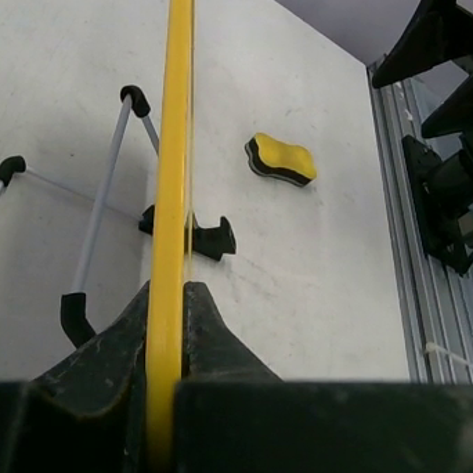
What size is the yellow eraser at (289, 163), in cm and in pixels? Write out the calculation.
Physical span: about 7.5 cm
Opposite edges: (245, 149), (316, 173)
Span in pixels = sqrt((316 - 245)^2 + (173 - 149)^2) = 75 px
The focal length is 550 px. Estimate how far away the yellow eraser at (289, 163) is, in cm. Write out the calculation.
Depth = focal length * physical span / span in pixels = 550 * 7.5 / 75 = 55.0 cm
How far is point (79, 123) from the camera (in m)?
0.419
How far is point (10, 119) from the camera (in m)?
0.384
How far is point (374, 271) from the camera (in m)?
0.533
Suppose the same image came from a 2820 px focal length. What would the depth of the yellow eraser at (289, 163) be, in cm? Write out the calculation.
Depth = focal length * physical span / span in pixels = 2820 * 7.5 / 75 = 282.0 cm
